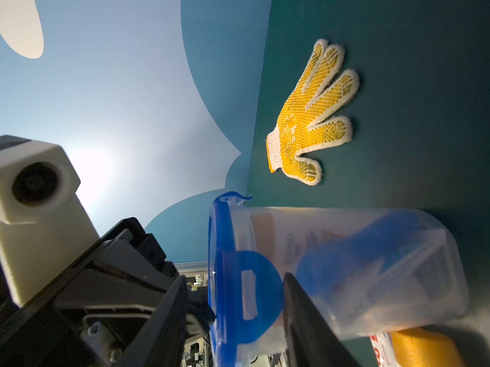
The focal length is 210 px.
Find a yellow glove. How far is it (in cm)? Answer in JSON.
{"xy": [311, 114], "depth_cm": 27.2}
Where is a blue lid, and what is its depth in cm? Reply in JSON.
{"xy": [218, 241], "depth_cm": 9.3}
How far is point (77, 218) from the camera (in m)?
0.132
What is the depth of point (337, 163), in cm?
22.9
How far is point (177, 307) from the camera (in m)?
0.081
